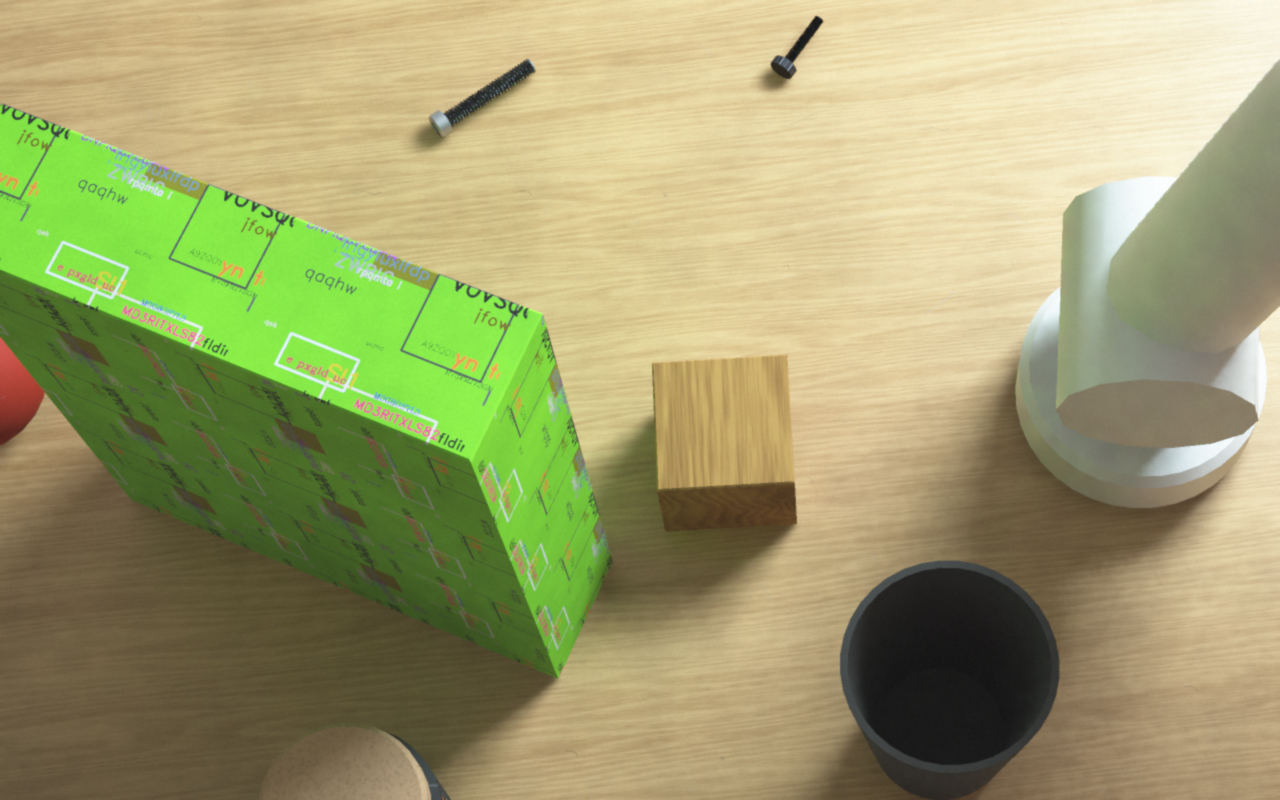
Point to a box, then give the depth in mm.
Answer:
(302, 392), 891 mm

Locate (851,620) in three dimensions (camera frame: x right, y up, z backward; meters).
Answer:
(0.082, -0.085, -1.033)

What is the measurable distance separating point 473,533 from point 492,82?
0.335m

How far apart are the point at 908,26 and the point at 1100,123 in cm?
10.0

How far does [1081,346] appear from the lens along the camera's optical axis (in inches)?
41.61

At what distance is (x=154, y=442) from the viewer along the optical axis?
105.9 centimetres

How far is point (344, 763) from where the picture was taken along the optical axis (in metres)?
1.039

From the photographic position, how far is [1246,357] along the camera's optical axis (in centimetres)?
105.0

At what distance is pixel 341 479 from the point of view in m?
0.979

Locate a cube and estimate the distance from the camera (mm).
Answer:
[724,443], 1118 mm

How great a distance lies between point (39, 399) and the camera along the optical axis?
46.42 inches

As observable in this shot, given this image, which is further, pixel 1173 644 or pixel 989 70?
pixel 989 70

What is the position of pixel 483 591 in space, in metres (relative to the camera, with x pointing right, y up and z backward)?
(-0.061, -0.075, -1.051)

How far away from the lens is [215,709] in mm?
1154

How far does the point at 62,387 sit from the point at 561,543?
203mm

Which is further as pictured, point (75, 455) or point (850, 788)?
point (75, 455)

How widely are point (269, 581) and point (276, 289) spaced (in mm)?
295

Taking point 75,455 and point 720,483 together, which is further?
point 75,455

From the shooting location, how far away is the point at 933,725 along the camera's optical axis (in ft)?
3.691
